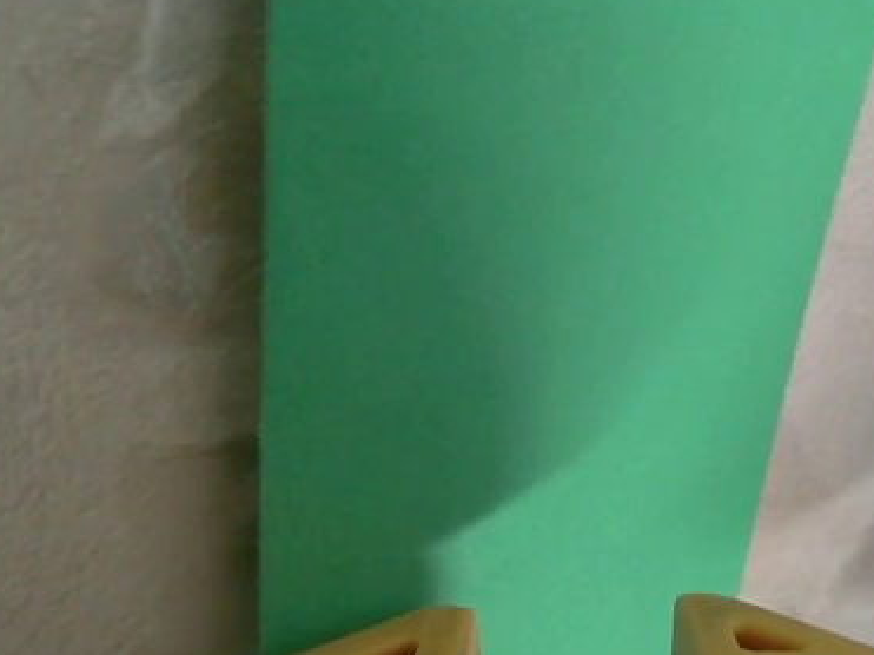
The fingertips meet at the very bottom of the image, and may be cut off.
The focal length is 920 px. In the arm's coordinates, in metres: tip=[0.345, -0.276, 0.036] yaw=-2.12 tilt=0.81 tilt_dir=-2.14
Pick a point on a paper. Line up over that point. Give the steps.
Paper: pixel (571, 144)
Spot straight below the gripper: (452, 552)
Offset right in the picture ≈ 0.018 m
Offset up in the picture ≈ 0.044 m
Picture right, in the arm's axes = (cos(yaw), sin(yaw)) = (cos(-2.12), sin(-2.12)) = (-0.522, -0.853)
Picture up, in the arm's axes = (-sin(yaw), cos(yaw)) = (0.853, -0.522)
Move = offset right × picture right + offset up × picture up = 0.018 × (-0.522, -0.853) + 0.044 × (0.853, -0.522) = (0.028, -0.038) m
New position = tip + move = (0.345, -0.276) + (0.028, -0.038) = (0.373, -0.314) m
Distance to move = √(0.028² + (-0.038)²) = 0.047 m
Lined up to begin with (within 0.02 m)? 0.047 ≥ 0.02, so no
